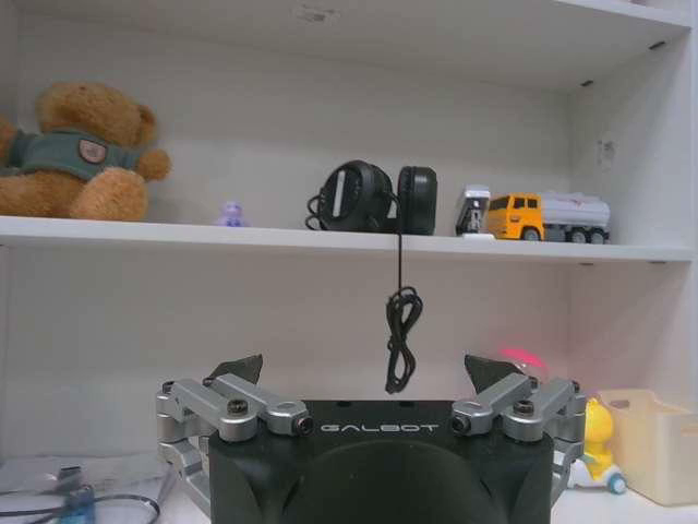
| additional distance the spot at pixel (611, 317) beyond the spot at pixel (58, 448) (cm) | 11.5 |
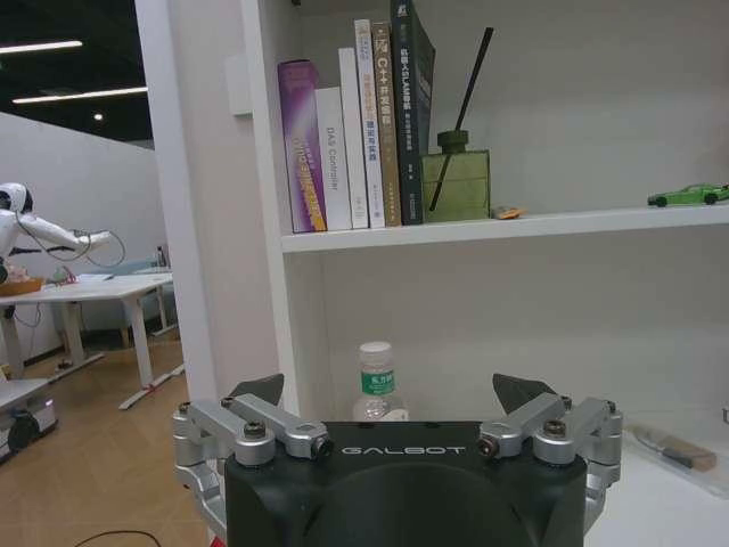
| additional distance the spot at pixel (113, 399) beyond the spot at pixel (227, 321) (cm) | 216.8 |
